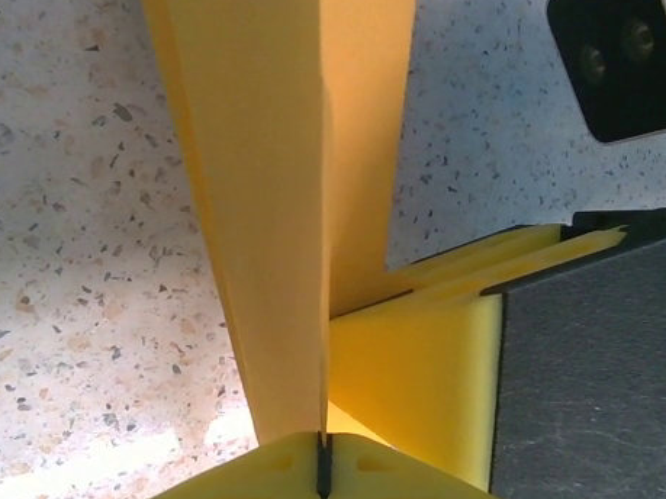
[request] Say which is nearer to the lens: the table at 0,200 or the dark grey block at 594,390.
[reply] The dark grey block.
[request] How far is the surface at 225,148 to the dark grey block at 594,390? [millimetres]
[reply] Around 81mm.
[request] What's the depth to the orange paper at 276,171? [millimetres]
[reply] Around 107mm.
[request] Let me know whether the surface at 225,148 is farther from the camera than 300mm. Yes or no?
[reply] No.
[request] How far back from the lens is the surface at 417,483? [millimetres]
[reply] Around 73mm.
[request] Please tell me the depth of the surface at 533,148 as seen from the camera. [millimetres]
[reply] Around 214mm.
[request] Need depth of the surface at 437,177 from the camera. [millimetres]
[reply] Around 192mm.
